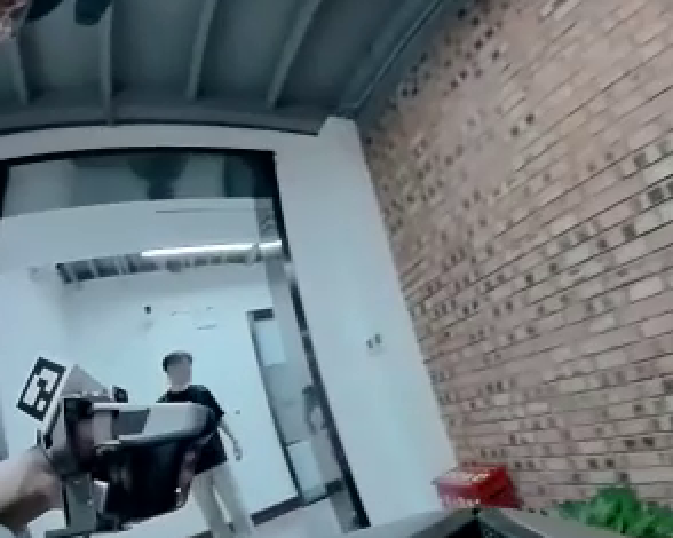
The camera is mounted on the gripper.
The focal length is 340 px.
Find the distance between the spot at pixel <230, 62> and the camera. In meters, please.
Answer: The depth of the spot at pixel <230, 62> is 2.02 m.
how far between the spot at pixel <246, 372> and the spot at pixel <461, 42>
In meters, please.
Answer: The estimated distance from the spot at pixel <461, 42> to the spot at pixel <246, 372> is 3.70 m.
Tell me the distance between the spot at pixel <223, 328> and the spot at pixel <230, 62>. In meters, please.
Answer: Taking depth into account, the spot at pixel <223, 328> and the spot at pixel <230, 62> are 2.89 m apart.
